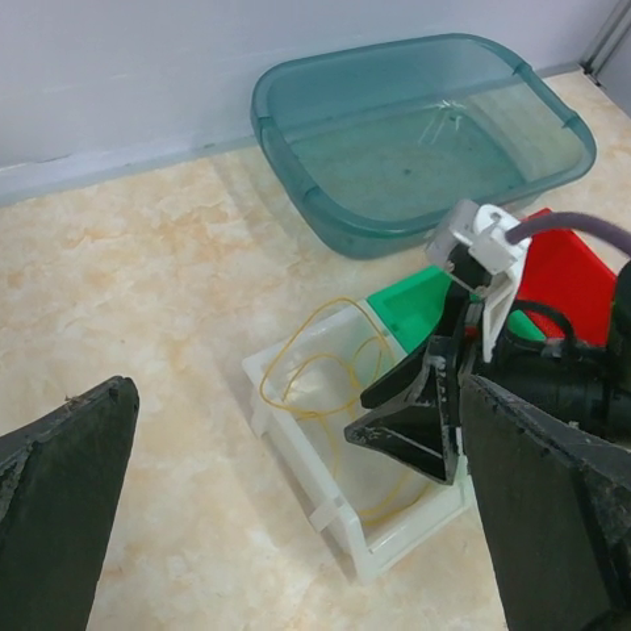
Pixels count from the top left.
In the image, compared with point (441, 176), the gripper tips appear lower.
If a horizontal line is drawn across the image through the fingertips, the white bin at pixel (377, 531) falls below it.
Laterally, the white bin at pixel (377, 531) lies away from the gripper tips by 61 mm to the right.
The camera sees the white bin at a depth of 420 mm.
